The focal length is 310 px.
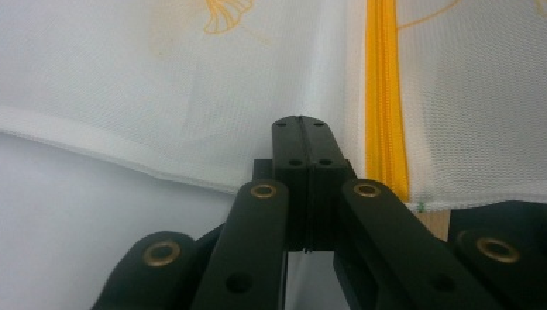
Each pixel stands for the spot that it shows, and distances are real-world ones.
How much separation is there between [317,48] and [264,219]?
7.6 centimetres

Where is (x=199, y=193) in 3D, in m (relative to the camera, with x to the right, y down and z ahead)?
(-0.024, 0.012, 0.098)

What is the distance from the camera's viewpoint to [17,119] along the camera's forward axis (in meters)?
0.10

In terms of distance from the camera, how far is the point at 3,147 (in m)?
0.11

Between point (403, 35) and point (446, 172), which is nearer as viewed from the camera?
point (446, 172)

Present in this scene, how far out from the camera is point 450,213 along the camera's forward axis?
92 millimetres

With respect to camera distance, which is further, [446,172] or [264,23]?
[264,23]

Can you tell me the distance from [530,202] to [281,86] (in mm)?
86

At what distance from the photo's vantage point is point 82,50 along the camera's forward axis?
0.350ft

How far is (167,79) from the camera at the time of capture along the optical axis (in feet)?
0.35

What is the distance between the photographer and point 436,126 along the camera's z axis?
0.10 metres

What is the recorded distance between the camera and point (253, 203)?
0.07m

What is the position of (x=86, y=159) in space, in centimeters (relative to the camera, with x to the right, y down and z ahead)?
(-6.6, 0.2, 10.9)

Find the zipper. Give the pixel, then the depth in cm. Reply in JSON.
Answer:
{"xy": [384, 89], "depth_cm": 10.4}

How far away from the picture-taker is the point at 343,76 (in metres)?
0.11

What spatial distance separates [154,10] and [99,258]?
0.294ft
